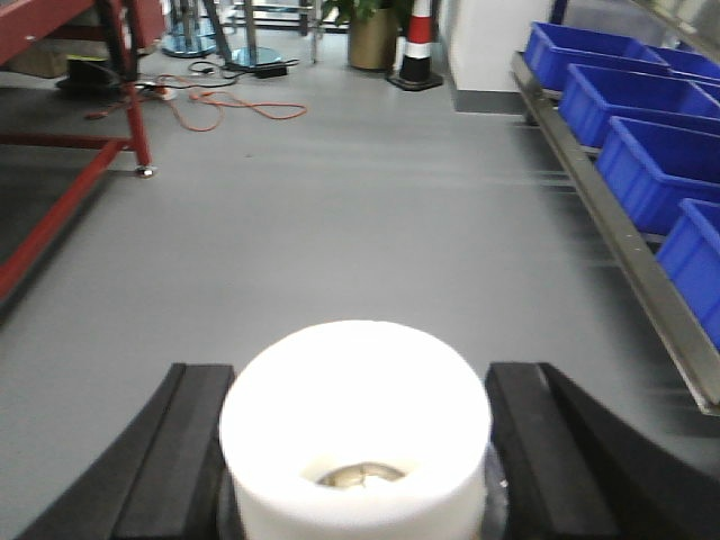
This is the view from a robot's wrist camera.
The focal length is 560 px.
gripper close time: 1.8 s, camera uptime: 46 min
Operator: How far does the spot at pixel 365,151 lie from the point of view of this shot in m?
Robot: ~2.47m.
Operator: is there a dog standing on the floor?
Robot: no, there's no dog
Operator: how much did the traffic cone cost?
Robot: can't tell from a photo
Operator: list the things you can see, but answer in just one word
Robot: bins
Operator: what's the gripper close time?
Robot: 1.8 s
